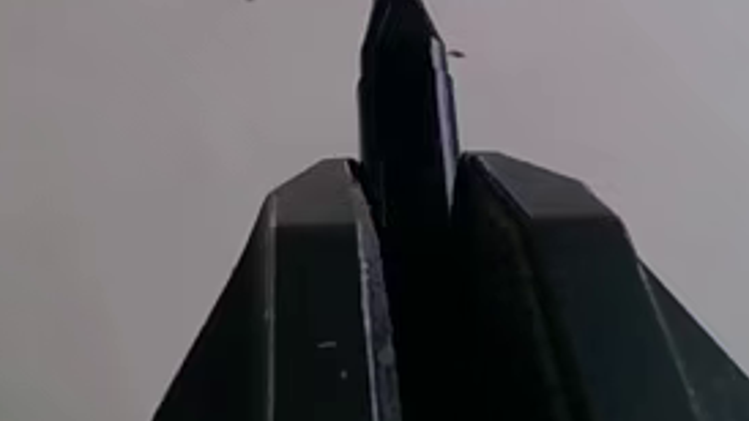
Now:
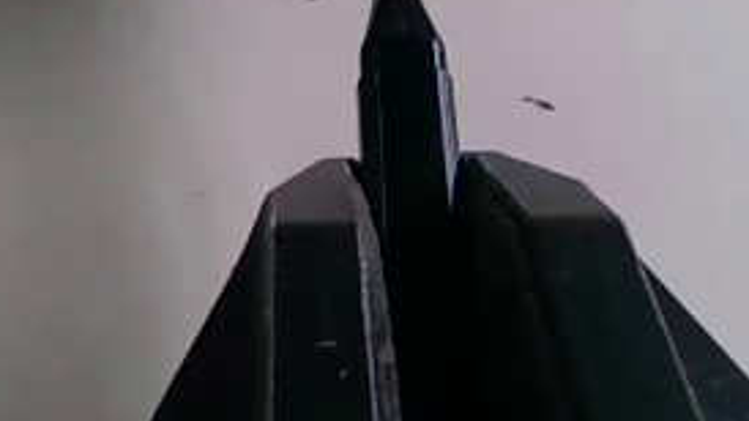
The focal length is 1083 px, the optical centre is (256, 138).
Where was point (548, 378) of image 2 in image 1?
on the gripper
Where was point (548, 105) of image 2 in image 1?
hidden
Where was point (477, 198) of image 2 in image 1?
on the gripper
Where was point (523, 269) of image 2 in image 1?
on the gripper
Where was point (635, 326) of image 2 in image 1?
on the gripper
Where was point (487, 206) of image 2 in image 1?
on the gripper
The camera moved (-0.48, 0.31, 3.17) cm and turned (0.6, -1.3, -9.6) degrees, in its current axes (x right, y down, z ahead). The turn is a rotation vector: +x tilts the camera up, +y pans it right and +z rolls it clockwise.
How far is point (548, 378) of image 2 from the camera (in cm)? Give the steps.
Same point in image 1: it moves with the camera, so can't triangulate
Estimated depth: about 6.6 cm
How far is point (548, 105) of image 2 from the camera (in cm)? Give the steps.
Same point in image 1: hidden, so can't triangulate
Estimated depth: about 15.4 cm
